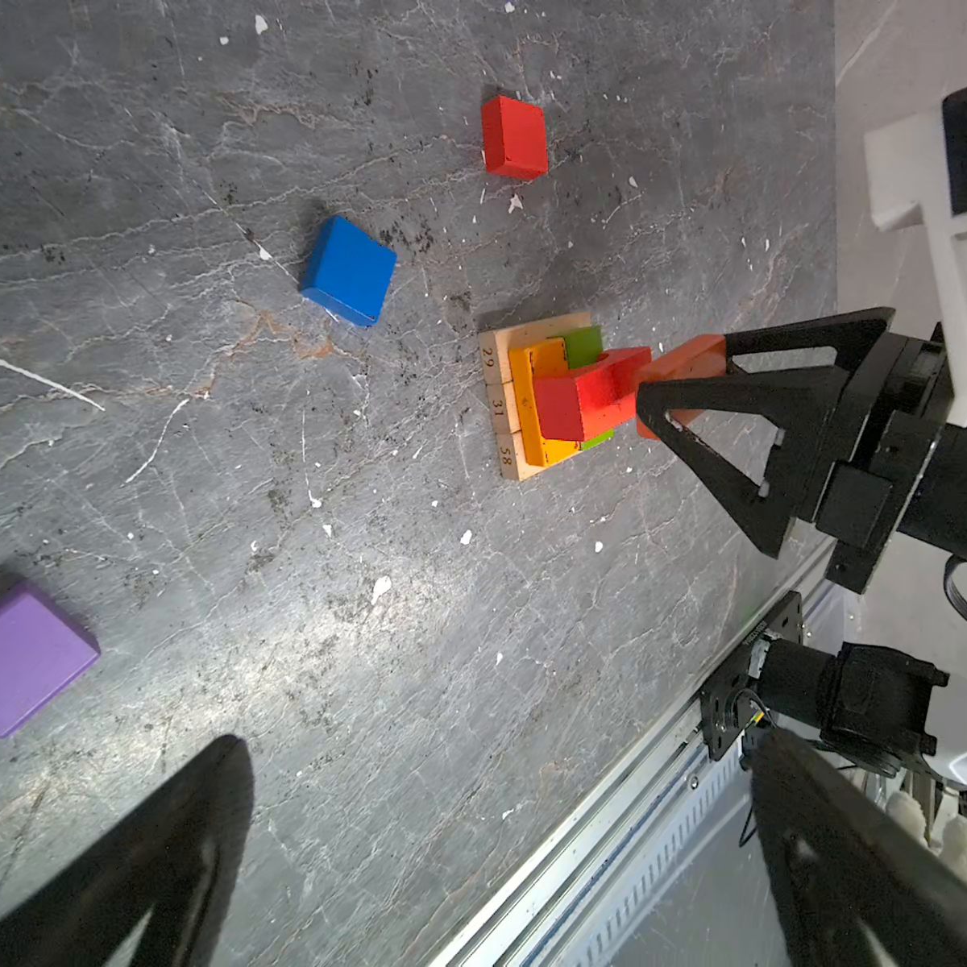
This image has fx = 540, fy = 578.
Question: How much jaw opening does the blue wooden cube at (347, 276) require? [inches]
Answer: 1.2 inches

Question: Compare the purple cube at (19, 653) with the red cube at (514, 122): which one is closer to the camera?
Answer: The purple cube

